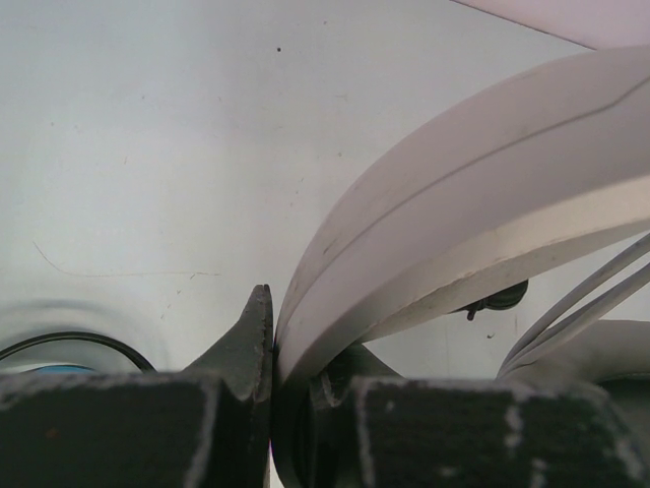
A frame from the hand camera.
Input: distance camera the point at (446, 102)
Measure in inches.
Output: 22.8 inches
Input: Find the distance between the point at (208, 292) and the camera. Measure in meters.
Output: 0.421 meters
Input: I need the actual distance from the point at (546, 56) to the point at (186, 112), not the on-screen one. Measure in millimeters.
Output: 551 millimeters
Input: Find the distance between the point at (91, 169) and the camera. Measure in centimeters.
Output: 39.0 centimeters
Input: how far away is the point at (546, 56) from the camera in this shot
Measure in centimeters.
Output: 67.3 centimeters
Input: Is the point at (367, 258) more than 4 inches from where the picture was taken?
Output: No
